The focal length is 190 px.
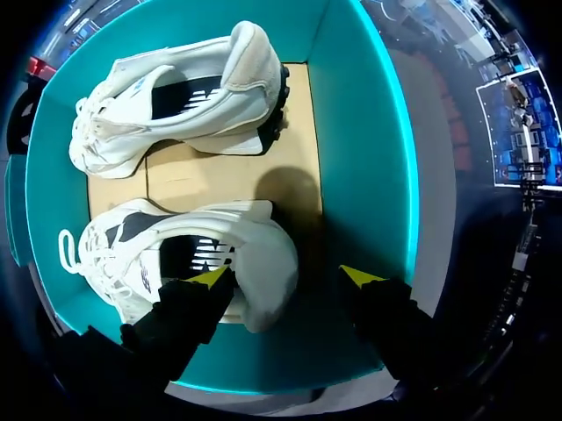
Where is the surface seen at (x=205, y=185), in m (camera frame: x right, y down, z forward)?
(-0.087, -0.018, 0.191)

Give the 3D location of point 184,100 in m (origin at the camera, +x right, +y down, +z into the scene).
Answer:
(-0.096, -0.097, 0.141)

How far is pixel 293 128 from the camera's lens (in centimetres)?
19.4

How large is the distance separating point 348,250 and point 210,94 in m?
0.186

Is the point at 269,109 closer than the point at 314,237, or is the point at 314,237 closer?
the point at 269,109

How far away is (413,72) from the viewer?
215mm

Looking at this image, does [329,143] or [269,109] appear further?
[329,143]

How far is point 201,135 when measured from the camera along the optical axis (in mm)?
128

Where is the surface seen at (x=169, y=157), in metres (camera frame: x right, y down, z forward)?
(-0.136, -0.052, 0.184)

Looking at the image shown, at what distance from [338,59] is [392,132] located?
0.085 meters

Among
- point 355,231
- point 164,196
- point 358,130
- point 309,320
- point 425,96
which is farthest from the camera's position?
point 425,96

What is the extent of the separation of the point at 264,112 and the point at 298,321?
18.8 cm

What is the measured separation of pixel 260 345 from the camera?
0.402ft

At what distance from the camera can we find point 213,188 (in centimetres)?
19.2

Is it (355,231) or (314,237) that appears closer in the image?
(355,231)

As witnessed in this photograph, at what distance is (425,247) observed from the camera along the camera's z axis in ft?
0.766

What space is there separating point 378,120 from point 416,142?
20.8 centimetres

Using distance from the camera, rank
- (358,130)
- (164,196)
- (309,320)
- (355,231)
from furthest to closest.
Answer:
(164,196) > (309,320) > (355,231) > (358,130)

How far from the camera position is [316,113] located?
0.186 metres

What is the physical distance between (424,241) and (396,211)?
0.234 metres

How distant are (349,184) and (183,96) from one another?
0.172 meters

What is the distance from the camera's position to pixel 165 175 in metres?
0.185

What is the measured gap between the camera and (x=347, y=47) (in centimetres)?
9.2
